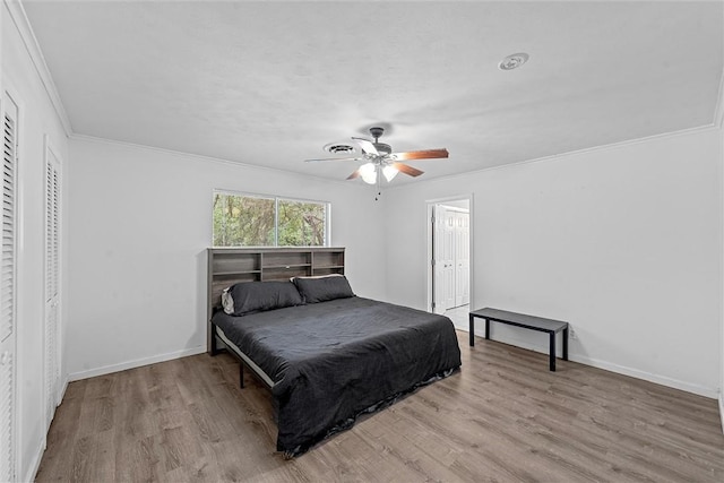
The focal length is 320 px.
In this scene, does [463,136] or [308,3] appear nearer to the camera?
[308,3]

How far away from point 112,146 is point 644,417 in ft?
18.2

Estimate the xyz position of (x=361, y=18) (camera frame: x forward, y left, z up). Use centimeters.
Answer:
(154, 0, 106)

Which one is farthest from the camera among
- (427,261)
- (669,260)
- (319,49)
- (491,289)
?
(427,261)

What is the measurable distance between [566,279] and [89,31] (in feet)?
15.4

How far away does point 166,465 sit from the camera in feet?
6.72

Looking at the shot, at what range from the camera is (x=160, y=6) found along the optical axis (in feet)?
4.83

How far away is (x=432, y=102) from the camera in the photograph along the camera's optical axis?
8.02 feet

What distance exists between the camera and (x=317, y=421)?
7.50 feet

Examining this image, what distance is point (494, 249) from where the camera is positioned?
4.60 metres

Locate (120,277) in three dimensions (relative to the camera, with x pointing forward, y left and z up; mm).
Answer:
(3477, 2601, -390)

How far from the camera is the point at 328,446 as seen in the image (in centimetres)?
226

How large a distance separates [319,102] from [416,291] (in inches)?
159

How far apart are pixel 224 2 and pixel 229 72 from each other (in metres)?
0.62

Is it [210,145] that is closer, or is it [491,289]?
[210,145]

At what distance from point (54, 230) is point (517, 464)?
3753 mm

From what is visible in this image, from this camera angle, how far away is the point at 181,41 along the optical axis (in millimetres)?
1721

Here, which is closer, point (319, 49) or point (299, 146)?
point (319, 49)

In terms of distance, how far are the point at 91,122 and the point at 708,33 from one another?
14.3 ft

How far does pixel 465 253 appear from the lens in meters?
6.70

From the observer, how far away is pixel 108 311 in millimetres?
3398

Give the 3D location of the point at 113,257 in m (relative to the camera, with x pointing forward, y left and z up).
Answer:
(3.44, 2.64, -0.17)

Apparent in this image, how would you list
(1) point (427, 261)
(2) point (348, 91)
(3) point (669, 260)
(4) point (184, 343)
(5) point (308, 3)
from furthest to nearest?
(1) point (427, 261) > (4) point (184, 343) > (3) point (669, 260) > (2) point (348, 91) > (5) point (308, 3)
